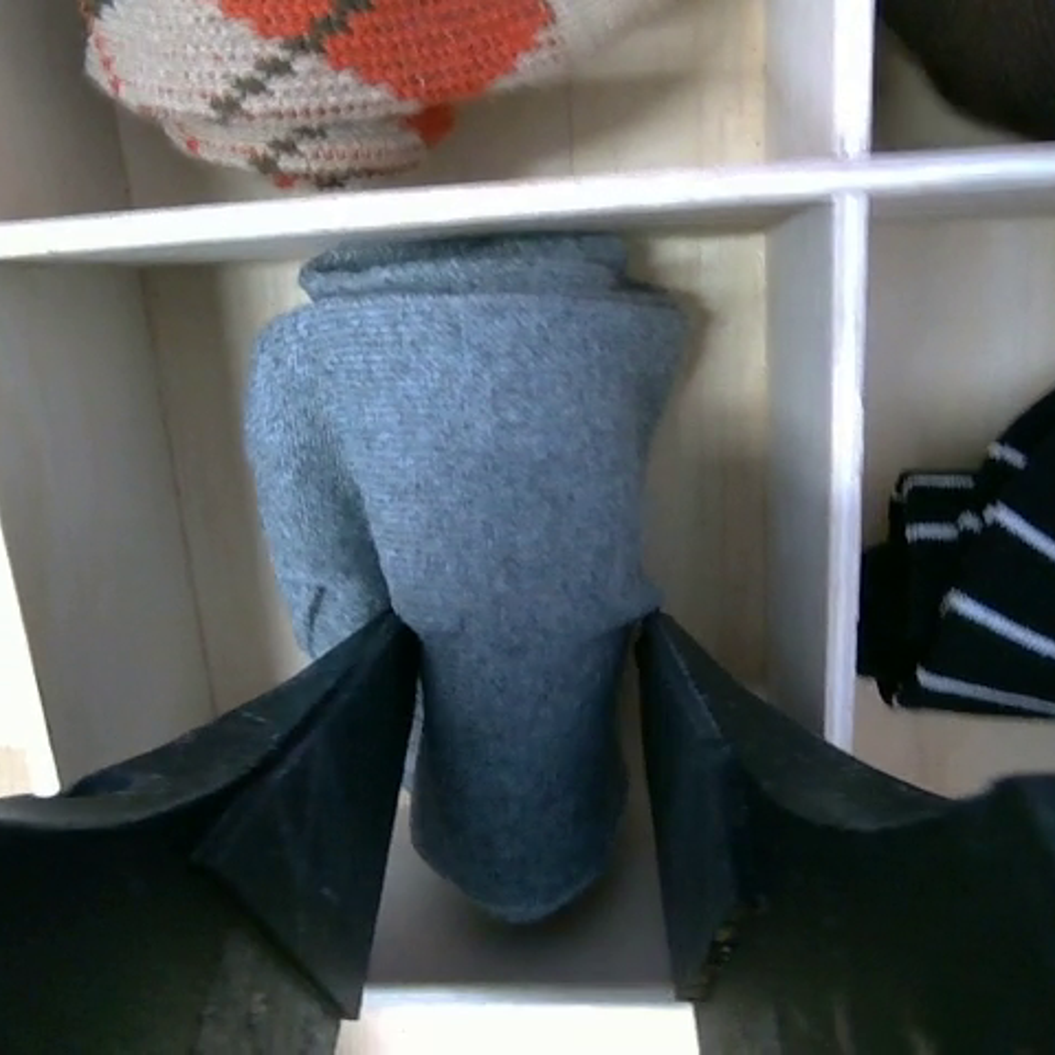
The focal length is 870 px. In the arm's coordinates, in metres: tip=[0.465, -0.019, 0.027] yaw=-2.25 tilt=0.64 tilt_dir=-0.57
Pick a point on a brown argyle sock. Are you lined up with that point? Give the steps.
Brown argyle sock: pixel (321, 67)
Going straight down, the gripper lands at: (525, 630)
Error right in the image ≈ -0.017 m
Error up in the image ≈ 0.080 m
Image right, in the arm's axes = (cos(yaw), sin(yaw)) = (cos(-2.25), sin(-2.25)) = (-0.628, -0.778)
Image up, in the arm's axes = (-sin(yaw), cos(yaw)) = (0.778, -0.628)
Move = error right × image right + error up × image up = -0.017 × (-0.628, -0.778) + 0.080 × (0.778, -0.628) = (0.073, -0.037) m
Goal = tip + move = (0.465, -0.019) + (0.073, -0.037) = (0.538, -0.056) m
Distance to move = √(0.073² + (-0.037)²) = 0.082 m
Lined up (within 0.02 m)? 0.082 ≥ 0.02, so no
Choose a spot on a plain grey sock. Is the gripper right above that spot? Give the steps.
Plain grey sock: pixel (475, 506)
Going straight down, the gripper lands at: (525, 630)
Error right in the image ≈ -0.003 m
Error up in the image ≈ 0.027 m
Image right, in the arm's axes = (cos(yaw), sin(yaw)) = (cos(-2.25), sin(-2.25)) = (-0.628, -0.778)
Image up, in the arm's axes = (-sin(yaw), cos(yaw)) = (0.778, -0.628)
Move = error right × image right + error up × image up = -0.003 × (-0.628, -0.778) + 0.027 × (0.778, -0.628) = (0.023, -0.015) m
Goal = tip + move = (0.465, -0.019) + (0.023, -0.015) = (0.488, -0.034) m
Distance to move = √(0.023² + (-0.015)²) = 0.027 m
Lined up (within 0.02 m)? 0.027 ≥ 0.02, so no
